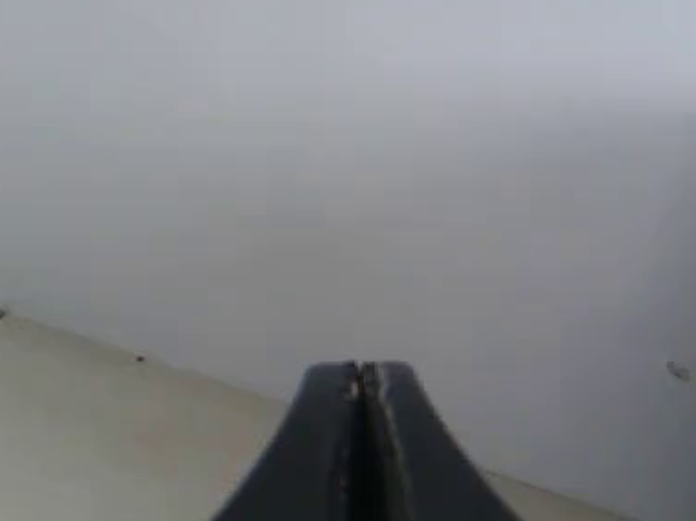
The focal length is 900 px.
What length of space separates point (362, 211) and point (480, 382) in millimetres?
160

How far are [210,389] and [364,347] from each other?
13.2 centimetres

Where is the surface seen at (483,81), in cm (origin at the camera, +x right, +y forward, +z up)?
(9.5, 62.3, 12.5)

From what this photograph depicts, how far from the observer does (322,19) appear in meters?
0.635

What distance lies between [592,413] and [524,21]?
0.296 meters

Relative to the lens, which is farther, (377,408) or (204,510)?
(204,510)

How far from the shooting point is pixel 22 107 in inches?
28.14

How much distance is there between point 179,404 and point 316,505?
63.9 cm

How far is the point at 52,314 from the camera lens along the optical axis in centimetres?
77.3

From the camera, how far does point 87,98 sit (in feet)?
2.293

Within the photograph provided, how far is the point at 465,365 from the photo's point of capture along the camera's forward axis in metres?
0.700

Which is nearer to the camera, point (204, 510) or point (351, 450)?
point (351, 450)

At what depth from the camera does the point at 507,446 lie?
2.344 ft

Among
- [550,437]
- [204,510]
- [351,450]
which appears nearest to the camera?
[351,450]

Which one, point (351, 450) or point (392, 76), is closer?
point (351, 450)

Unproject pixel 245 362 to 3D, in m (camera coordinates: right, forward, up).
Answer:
(-0.084, 0.745, -0.082)

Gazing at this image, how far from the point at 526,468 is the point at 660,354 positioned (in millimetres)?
139

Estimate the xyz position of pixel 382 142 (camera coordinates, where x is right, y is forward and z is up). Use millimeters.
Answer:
(26, 655, 87)

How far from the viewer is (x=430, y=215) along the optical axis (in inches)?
26.19

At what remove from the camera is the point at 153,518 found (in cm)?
56.0

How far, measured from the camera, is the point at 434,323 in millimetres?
694

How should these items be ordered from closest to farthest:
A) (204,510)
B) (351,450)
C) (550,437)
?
(351,450), (204,510), (550,437)

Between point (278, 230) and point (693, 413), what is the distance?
33.4 centimetres
